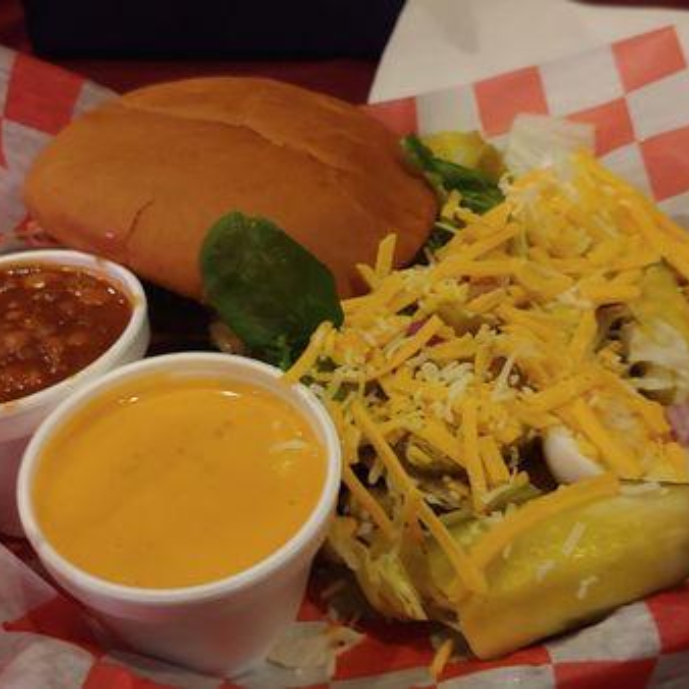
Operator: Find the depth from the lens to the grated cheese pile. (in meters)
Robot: 0.393
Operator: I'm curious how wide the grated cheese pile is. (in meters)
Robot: 0.110
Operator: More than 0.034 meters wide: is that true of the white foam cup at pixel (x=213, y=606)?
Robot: yes
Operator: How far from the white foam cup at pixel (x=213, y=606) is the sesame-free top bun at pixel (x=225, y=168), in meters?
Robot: 0.144
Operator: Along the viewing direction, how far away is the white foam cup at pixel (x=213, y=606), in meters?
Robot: 0.338
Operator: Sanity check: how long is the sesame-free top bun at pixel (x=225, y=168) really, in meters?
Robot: 0.116
